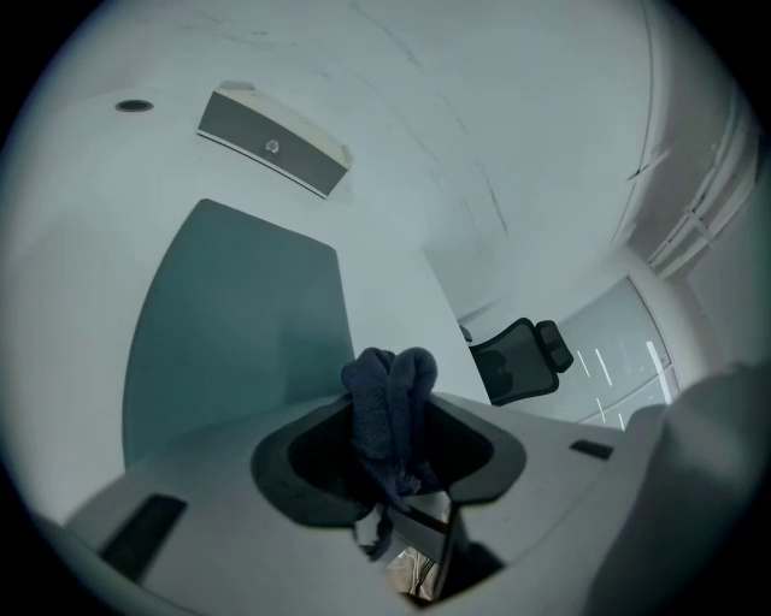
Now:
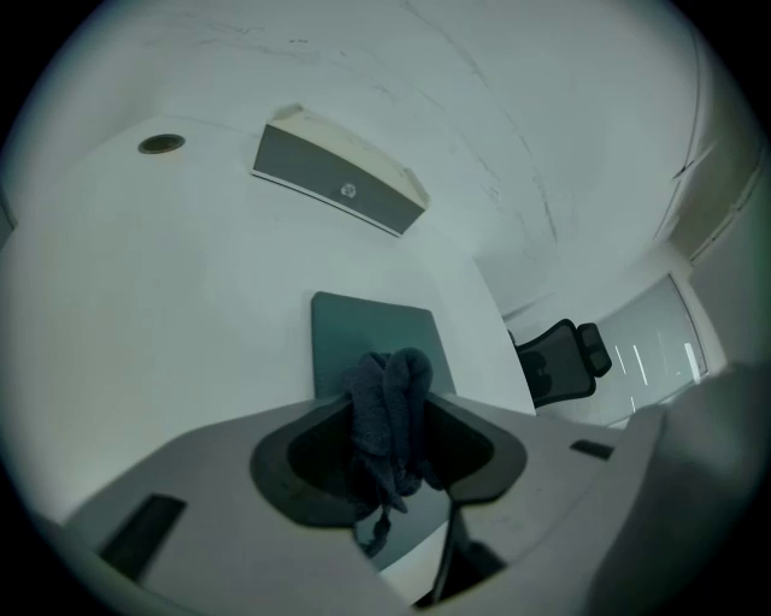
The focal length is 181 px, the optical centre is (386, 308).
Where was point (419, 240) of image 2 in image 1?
[352, 210]
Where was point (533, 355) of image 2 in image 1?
[491, 354]
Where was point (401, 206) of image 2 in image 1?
[325, 165]
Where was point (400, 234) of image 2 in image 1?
[326, 195]
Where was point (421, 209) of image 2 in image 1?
[343, 169]
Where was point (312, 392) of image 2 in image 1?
[164, 266]
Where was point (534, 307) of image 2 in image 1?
[492, 309]
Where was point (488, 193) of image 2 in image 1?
[429, 175]
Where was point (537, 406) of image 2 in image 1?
[499, 405]
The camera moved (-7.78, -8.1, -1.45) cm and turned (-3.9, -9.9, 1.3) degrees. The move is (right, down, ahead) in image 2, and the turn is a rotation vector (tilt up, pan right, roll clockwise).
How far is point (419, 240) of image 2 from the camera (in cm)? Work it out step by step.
Same point in image 1: (352, 210)
Lens distortion: too large to triangulate
Estimated depth ≈ 33.2 cm
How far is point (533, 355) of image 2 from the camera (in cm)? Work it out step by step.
Same point in image 1: (491, 354)
Lens distortion: too large to triangulate
Estimated depth ≈ 89.8 cm
